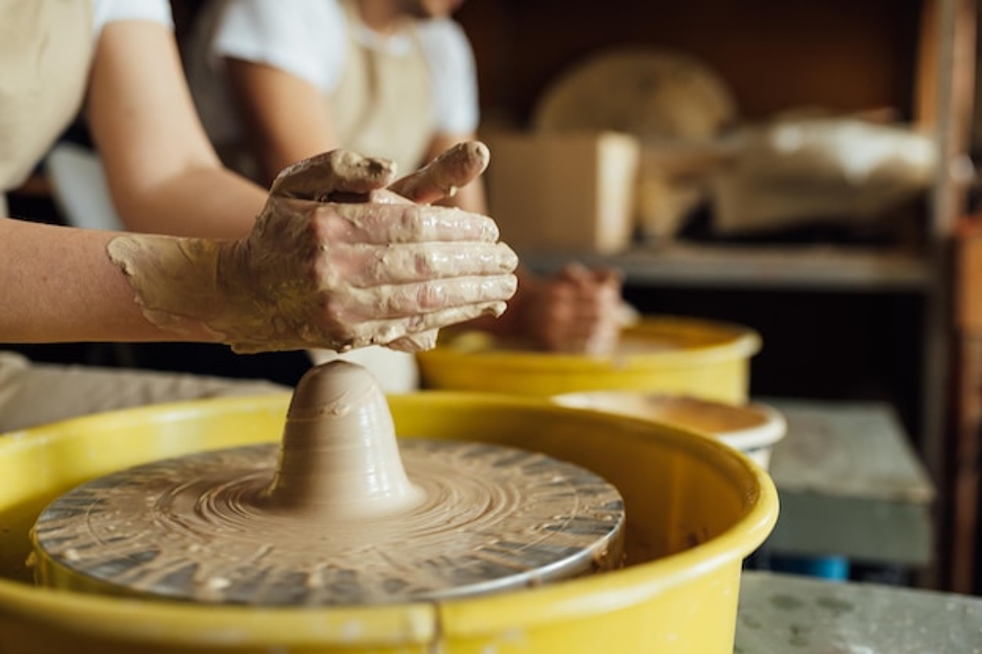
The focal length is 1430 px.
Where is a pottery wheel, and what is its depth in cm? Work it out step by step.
Position in the image: (331, 516)
Endpoints: (35, 530), (618, 502)
Span in pixels = √((618 − 35)² + (530 − 502)²) = 584 px
Physical span ≈ 30.5 cm
Depth = focal length × physical span / span in pixels = 1430 × 30.5 / 584 = 74.7 cm
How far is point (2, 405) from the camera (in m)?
0.904
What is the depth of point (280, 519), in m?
0.745
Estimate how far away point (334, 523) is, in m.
0.744
